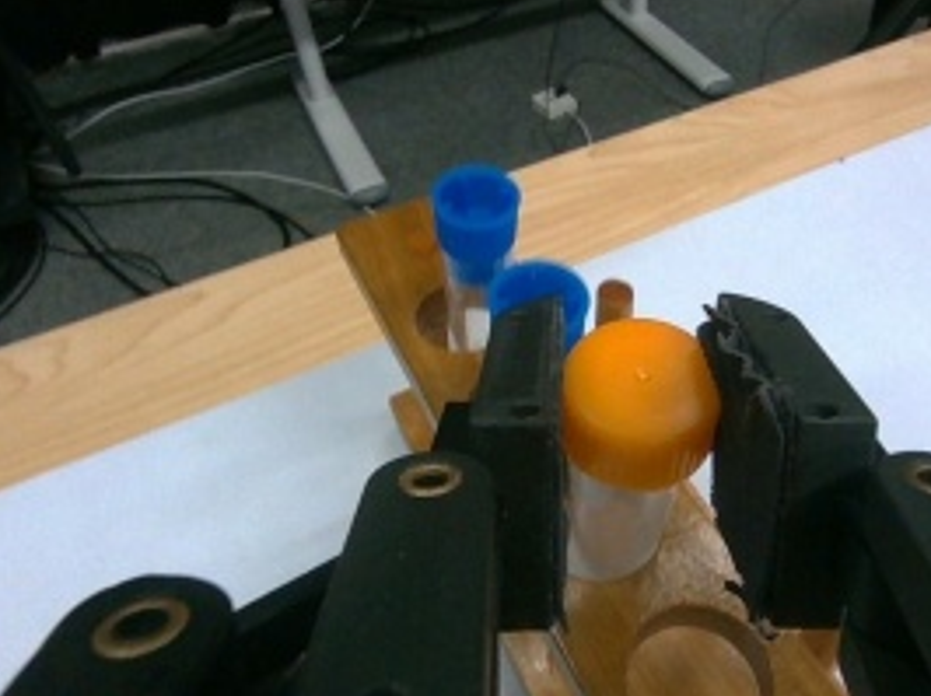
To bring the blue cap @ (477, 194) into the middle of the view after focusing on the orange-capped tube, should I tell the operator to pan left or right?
left

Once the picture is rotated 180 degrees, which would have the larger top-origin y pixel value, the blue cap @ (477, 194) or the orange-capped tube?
the blue cap

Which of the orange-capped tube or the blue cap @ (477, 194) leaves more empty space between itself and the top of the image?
the orange-capped tube

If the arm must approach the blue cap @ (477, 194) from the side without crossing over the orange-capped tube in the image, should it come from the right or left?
left

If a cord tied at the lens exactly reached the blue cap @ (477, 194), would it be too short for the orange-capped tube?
no

